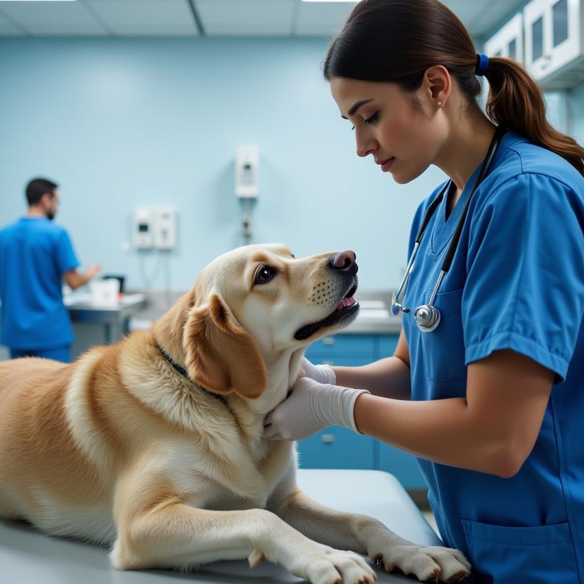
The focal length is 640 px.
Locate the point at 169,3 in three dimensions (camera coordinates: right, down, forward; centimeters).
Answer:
(-72, -171, 377)

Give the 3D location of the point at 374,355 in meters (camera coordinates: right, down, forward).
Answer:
(0.45, 0.35, 3.52)

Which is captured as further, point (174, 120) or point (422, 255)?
point (174, 120)

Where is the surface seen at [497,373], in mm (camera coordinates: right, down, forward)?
(284, 112, 885)

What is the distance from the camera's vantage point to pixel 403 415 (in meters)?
0.98

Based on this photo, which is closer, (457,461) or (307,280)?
(457,461)

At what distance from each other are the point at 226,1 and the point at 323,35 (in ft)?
2.78

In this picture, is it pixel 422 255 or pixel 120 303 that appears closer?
pixel 422 255

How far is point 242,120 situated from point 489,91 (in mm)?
3397

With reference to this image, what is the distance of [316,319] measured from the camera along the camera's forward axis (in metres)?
1.18

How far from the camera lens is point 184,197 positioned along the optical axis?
4.44m

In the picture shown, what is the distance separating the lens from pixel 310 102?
4.42 meters

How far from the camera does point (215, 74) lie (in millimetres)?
4406

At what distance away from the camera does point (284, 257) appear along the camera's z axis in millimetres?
1318

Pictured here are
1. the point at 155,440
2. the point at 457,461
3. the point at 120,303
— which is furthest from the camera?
the point at 120,303

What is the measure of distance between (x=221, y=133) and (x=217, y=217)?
577mm

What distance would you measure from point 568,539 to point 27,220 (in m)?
3.31

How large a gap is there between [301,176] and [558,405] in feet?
11.9

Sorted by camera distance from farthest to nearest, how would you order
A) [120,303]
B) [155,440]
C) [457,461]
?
[120,303] → [155,440] → [457,461]

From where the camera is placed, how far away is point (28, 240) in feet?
11.5

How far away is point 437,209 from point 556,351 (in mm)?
499

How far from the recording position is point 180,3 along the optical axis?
376 cm

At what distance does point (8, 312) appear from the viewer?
352cm
